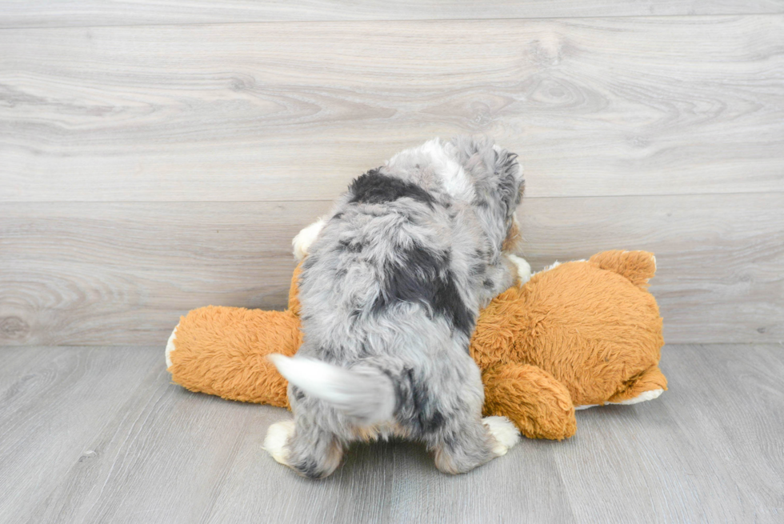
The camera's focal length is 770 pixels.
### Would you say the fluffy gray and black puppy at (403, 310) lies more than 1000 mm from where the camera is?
Nope

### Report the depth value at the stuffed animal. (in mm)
773 mm

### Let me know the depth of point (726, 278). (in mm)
906 mm

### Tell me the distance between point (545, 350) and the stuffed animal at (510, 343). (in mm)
35 mm

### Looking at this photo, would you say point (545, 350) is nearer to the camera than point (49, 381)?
Yep

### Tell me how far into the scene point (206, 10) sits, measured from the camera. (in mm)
838 mm

